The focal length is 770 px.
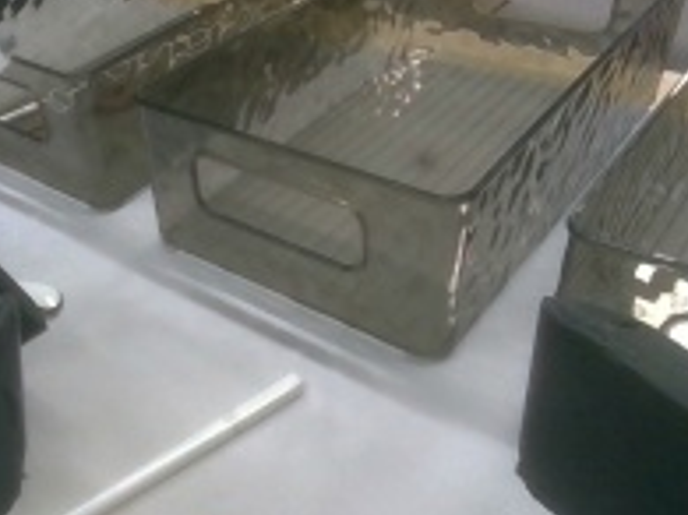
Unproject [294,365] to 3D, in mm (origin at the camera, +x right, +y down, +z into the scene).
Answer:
(-20, 43, 304)

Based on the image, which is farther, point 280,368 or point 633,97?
point 633,97

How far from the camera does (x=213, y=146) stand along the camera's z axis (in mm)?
303

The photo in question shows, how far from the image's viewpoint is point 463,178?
40.6cm

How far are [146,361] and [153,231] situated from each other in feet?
0.29

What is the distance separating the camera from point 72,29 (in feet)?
1.65

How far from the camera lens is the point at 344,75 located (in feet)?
1.53

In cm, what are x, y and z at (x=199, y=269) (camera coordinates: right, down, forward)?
(-6.7, 0.6, 34.9)

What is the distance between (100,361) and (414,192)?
142mm

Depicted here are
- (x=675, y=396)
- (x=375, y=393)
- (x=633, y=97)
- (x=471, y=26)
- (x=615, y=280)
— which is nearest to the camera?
(x=675, y=396)

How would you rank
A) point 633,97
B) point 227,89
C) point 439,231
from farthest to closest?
point 633,97 > point 227,89 > point 439,231

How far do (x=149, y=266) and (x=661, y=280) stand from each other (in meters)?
0.21

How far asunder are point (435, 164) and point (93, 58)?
0.876ft

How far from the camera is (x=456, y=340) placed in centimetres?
30.8

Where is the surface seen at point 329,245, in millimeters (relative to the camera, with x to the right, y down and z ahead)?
(-8, -5, 353)

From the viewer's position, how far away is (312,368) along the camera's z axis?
11.90 inches

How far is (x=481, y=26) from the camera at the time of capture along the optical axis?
1.642 feet

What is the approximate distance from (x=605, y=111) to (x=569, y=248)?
14.6cm

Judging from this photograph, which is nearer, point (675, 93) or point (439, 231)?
point (439, 231)

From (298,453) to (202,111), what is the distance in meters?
0.17

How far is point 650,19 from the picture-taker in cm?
38.4

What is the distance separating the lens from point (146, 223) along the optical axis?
37.7 centimetres

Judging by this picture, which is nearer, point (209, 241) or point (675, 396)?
point (675, 396)
